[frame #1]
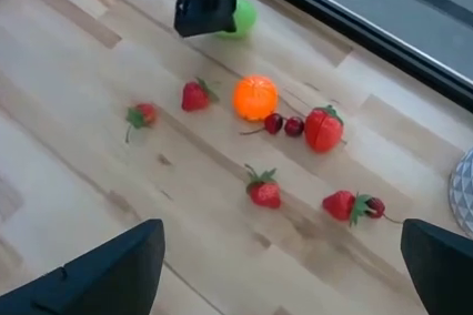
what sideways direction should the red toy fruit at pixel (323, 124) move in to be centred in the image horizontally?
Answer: left
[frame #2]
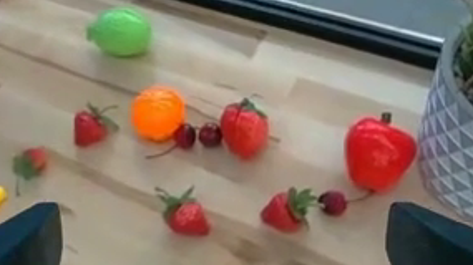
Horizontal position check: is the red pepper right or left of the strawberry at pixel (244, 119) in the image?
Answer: right
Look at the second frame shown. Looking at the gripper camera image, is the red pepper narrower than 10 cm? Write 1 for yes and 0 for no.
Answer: 1
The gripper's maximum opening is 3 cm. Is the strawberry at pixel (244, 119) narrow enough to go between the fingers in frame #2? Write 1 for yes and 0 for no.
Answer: 0
